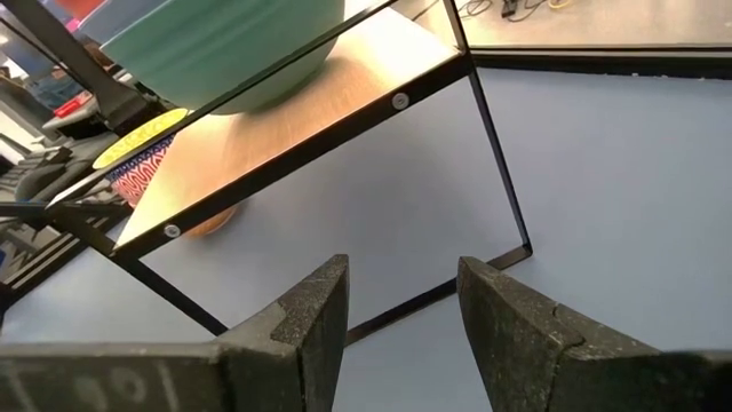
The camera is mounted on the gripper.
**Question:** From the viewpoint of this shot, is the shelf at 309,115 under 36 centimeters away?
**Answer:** Yes

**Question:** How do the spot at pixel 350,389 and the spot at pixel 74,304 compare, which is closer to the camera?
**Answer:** Closer: the spot at pixel 350,389

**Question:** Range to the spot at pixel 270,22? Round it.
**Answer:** Approximately 18 centimeters.

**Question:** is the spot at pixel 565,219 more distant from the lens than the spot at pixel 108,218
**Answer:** No

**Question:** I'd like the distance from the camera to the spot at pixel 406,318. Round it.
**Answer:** 27 centimeters or so.

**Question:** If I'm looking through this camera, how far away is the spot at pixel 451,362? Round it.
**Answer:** 23 centimeters.

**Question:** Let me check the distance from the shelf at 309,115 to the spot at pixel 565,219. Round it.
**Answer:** I get 20 centimeters.

